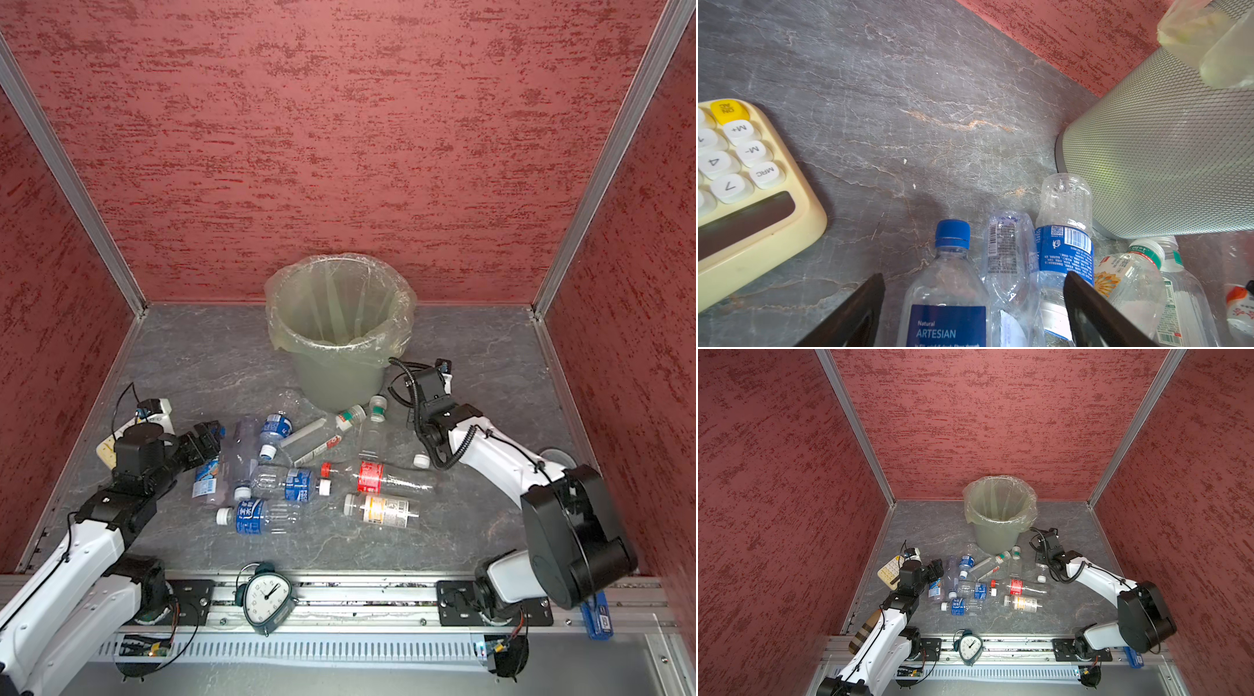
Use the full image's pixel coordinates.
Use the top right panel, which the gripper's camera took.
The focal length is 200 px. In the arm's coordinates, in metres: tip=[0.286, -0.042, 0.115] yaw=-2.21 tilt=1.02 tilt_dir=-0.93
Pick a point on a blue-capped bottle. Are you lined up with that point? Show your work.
Blue-capped bottle: pixel (948, 286)
Where the gripper would land if lowered vertically: (941, 285)
Gap right in the image ≈ 0.004 m
Gap up in the image ≈ -0.001 m
Image right, in the arm's axes = (cos(yaw), sin(yaw)) = (cos(-2.21), sin(-2.21)) = (-0.597, -0.803)
Image up, in the arm's axes = (-sin(yaw), cos(yaw)) = (0.803, -0.597)
Move = gap right * image right + gap up * image up = 0.004 * (-0.597, -0.803) + (-0.001) * (0.803, -0.597) = (-0.003, -0.003) m
Target = tip + move = (0.286, -0.042) + (-0.003, -0.003) = (0.283, -0.045) m
Length of the move = sqrt((-0.003)^2 + (-0.003)^2) = 0.004 m
Lined up (within 0.02 m)? 0.004 < 0.02, so yes
